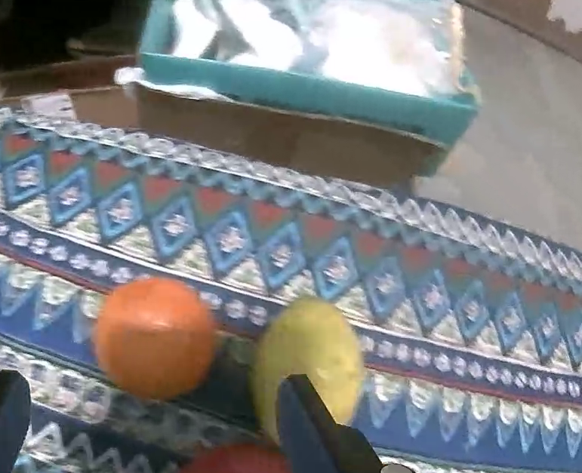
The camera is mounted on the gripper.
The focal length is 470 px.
How distant is pixel [94, 164] from the yellow-green mango at [311, 358]? Measure in centimeters. No need to be exact. Answer in JSON. Answer: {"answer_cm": 19}
Estimate, in the real 3D scene, the distance from pixel [521, 434] to the table at [435, 260]. Measure in centimeters. No need to be exact. Answer in JSON. Answer: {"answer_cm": 14}
Between pixel [441, 222] and pixel [75, 145], what's the distance? Measure in centimeters. No need to be exact. Answer in JSON. Answer: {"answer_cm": 26}
Measure how far pixel [83, 361] and pixel [471, 306] are from each other. Measure in centimeters. No need to be exact. Answer in JSON. Answer: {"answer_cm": 26}
At what distance from the camera does the table at [435, 260] appear? Measure in centimeters. No need to be exact. Answer in JSON. Answer: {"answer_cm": 32}
Which is nearest the camera out of the yellow-green mango at [311, 358] and pixel [521, 434]? Answer in JSON. Answer: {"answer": "yellow-green mango at [311, 358]"}
What's the depth of pixel [471, 306] in this frame? Measure in centimeters. No need to be exact. Answer in JSON. Answer: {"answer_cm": 31}
Is pixel [343, 444] out past 20 cm from the camera? Answer in JSON. Answer: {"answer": false}
